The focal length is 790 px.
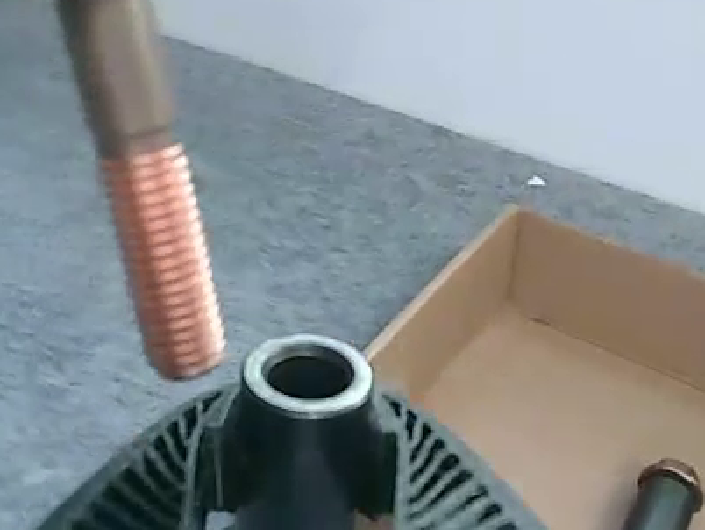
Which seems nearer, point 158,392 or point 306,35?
point 158,392

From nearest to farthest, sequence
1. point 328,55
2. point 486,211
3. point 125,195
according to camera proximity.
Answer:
point 125,195 → point 486,211 → point 328,55

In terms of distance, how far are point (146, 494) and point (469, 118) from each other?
1.430 ft

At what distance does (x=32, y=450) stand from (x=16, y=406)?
2.3 cm

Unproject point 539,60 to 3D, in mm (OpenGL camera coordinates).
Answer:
(109, 119, -462)

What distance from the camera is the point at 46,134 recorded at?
46.0cm

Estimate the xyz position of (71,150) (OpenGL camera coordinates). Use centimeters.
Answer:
(-15.9, 6.5, -44.6)

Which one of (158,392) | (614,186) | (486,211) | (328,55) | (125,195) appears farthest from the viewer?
(328,55)

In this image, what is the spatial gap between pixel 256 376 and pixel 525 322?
0.256 meters

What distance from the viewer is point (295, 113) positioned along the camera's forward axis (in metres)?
0.514

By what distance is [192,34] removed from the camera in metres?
0.599

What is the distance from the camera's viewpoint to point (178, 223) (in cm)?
9.4

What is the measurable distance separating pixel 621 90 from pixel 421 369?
9.46 inches

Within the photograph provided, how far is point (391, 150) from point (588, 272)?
0.620 feet

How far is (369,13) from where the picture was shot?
50.9cm

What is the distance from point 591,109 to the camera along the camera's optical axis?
457 millimetres

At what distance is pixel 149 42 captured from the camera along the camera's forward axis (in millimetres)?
91

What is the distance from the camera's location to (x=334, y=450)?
0.106 m

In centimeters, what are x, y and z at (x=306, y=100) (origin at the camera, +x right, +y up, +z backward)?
(-3.1, 11.1, -53.2)

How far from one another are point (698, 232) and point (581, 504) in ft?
0.718

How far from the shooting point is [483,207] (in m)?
0.436

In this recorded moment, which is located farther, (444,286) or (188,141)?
(188,141)

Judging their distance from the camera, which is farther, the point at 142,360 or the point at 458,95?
the point at 458,95
